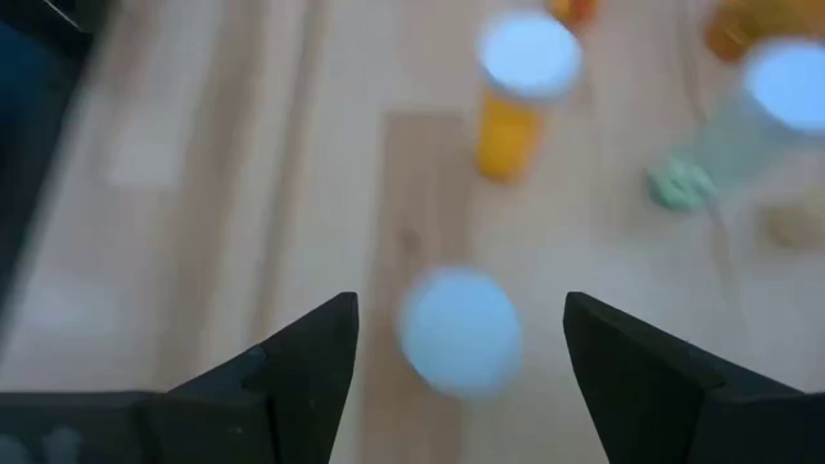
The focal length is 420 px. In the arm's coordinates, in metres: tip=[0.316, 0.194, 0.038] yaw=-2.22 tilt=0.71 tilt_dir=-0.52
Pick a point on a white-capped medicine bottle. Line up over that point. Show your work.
White-capped medicine bottle: pixel (459, 330)
Going straight down, the gripper lands at: (454, 304)
Gap right in the image ≈ 0.002 m
Gap up in the image ≈ -0.009 m
Image right, in the arm's axes = (cos(yaw), sin(yaw)) = (cos(-2.22), sin(-2.22)) = (-0.605, -0.797)
Image up, in the arm's axes = (-sin(yaw), cos(yaw)) = (0.797, -0.605)
Move = gap right × image right + gap up × image up = 0.002 × (-0.605, -0.797) + (-0.009) × (0.797, -0.605) = (-0.008, 0.004) m
New position = tip + move = (0.316, 0.194) + (-0.008, 0.004) = (0.308, 0.198) m
Length of the move = √((-0.008)² + 0.004²) = 0.009 m
Lined up to begin with (within 0.02 m)? 0.009 < 0.02, so yes
